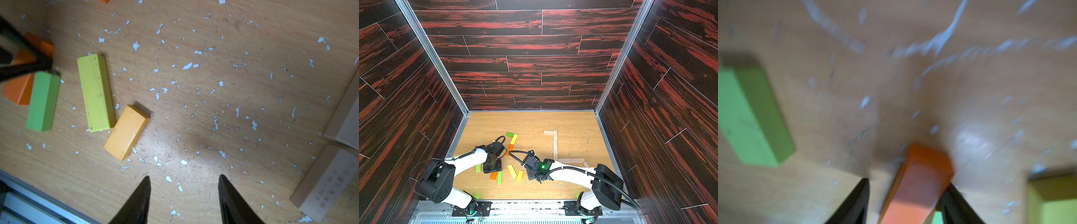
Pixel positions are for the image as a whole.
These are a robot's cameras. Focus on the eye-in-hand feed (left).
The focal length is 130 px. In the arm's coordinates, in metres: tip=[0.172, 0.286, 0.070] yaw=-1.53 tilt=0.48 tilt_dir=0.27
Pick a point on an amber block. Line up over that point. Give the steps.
Amber block: pixel (126, 132)
Going straight down, the gripper lands at: (187, 154)
Error right in the image ≈ -0.073 m
Error up in the image ≈ 0.026 m
Image right, in the arm's axes = (cos(yaw), sin(yaw)) = (cos(-1.53), sin(-1.53)) = (0.041, -0.999)
Image up, in the arm's axes = (-sin(yaw), cos(yaw)) = (0.999, 0.041)
Move = error right * image right + error up * image up = -0.073 * (0.041, -0.999) + 0.026 * (0.999, 0.041) = (0.023, 0.074) m
Target = tip + move = (0.172, 0.286) + (0.023, 0.074) = (0.195, 0.360) m
Length of the move = sqrt(0.023^2 + 0.074^2) = 0.077 m
Lined up before moving (within 0.02 m)? 0.077 >= 0.02, so no
